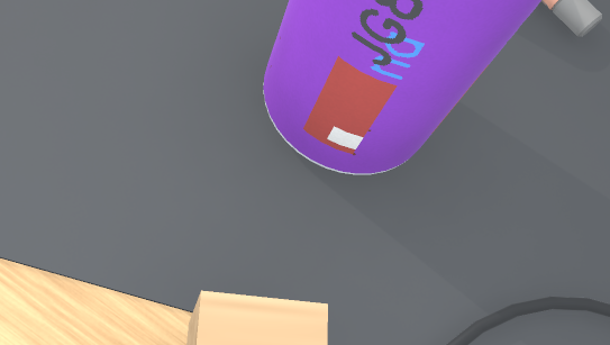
Q1. Work out which of pixel (x=248, y=164) and the can at (x=401, y=30) is closer to the camera.
Options: pixel (x=248, y=164) | the can at (x=401, y=30)
A1. the can at (x=401, y=30)

Q2. Determine the distance from pixel (x=248, y=164) to the can at (x=401, y=30).
Options: 6.9 cm | 14.0 cm
A2. 6.9 cm

Q3. What's the camera depth reading for pixel (x=2, y=44)?
Options: 19.5 cm | 42.4 cm | 92.0 cm | 199.9 cm
A3. 19.5 cm

